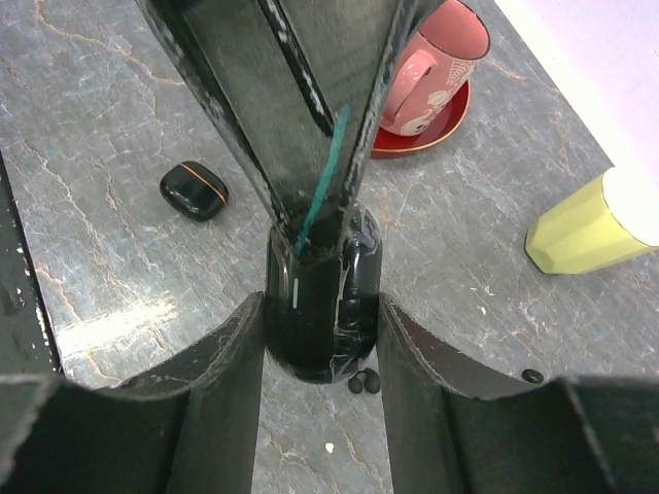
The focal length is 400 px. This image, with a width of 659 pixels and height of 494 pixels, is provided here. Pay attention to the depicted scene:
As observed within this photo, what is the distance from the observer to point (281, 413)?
307mm

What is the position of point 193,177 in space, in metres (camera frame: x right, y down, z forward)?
(-0.113, -0.059, 0.336)

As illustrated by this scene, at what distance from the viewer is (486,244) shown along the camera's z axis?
1.442 feet

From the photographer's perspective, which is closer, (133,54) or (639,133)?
(133,54)

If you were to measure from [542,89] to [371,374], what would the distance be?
1.697 feet

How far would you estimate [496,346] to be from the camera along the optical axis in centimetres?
39.2

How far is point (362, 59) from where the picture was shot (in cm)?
9.2

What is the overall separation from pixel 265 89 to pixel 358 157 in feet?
0.091

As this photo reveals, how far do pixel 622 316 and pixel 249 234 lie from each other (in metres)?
0.433

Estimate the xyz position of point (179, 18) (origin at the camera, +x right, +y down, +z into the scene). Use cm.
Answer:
(-3.2, -5.0, 8.6)

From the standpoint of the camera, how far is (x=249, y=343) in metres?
0.109

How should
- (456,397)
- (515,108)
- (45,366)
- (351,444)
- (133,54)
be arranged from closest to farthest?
(456,397) → (45,366) → (351,444) → (133,54) → (515,108)

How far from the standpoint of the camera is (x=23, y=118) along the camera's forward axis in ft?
1.098

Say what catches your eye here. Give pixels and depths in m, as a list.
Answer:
- pink mug [438,62]: 0.357 m
- glossy black charging case [319,309]: 0.128 m

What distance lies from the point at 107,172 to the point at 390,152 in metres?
0.268

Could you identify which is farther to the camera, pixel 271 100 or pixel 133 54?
pixel 133 54

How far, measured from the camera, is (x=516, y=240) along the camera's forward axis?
1.497 ft

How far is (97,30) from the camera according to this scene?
393 mm
